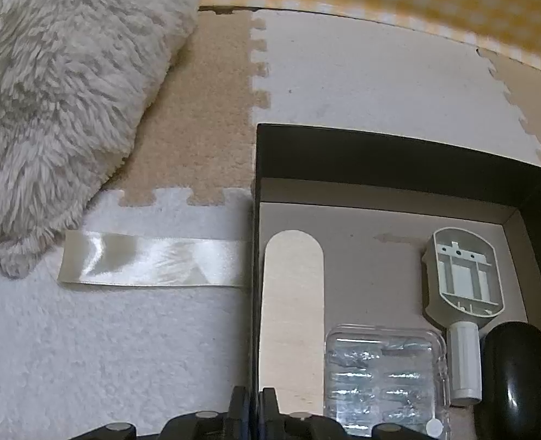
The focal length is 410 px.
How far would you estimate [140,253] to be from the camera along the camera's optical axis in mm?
234

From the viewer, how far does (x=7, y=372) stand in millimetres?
187

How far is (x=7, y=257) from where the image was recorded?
0.211 m

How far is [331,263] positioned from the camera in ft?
0.803

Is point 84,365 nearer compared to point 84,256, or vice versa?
point 84,365

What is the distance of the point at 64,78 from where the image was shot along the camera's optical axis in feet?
0.652

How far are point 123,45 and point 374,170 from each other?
0.579 feet

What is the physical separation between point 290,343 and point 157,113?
0.706 ft

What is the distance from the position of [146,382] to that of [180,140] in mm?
179

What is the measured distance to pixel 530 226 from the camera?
24.6cm

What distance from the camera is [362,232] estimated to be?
260 mm

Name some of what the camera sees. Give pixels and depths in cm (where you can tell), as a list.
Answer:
- clear plastic case [387,379]
- cream ribbon [153,262]: 23.4 cm
- black computer mouse [515,390]: 18.1 cm

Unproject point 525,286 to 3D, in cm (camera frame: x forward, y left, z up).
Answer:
(24.5, -18.1, -3.8)

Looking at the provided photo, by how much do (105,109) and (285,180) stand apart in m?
0.119

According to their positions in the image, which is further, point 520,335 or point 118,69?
point 118,69

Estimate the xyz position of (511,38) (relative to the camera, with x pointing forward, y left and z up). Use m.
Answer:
(0.446, -0.324, 0.266)

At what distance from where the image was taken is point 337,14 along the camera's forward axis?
448mm

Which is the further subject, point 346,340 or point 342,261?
point 342,261
